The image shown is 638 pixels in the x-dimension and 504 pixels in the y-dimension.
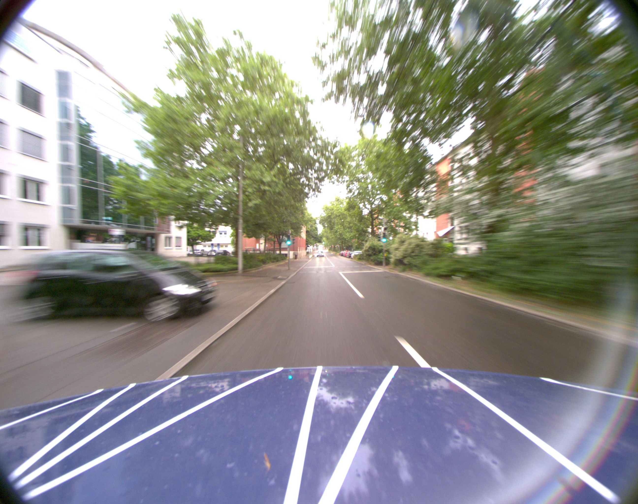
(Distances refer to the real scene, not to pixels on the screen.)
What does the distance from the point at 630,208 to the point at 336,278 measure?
10.8m

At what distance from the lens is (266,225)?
19.2m

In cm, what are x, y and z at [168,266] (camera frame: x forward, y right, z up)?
(620, -418, -33)

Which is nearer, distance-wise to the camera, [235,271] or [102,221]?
[235,271]

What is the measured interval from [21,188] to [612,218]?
28427 mm

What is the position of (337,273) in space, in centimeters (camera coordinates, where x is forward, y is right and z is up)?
(1644, 130, -138)

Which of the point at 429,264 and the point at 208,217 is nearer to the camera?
the point at 429,264

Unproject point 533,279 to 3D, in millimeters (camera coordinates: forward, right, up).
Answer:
(5396, 5124, -599)

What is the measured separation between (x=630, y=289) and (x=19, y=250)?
92.6 feet

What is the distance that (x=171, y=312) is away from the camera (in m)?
4.79

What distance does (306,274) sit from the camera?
16581 mm

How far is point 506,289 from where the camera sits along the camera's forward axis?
5.64 m

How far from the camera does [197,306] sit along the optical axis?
5.29 meters

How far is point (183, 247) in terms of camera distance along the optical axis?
1300 inches

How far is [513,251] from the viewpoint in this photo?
5489 millimetres

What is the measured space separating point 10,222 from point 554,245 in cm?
2734

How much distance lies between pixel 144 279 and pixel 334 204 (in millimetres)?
66473

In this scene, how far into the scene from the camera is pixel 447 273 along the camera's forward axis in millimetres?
8872

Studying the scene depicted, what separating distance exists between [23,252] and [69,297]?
18584 mm

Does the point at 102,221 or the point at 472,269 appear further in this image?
the point at 102,221

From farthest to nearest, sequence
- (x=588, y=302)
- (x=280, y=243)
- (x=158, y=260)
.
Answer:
(x=280, y=243), (x=158, y=260), (x=588, y=302)

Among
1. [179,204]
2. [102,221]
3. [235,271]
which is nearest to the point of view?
[179,204]

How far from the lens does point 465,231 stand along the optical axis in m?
8.76
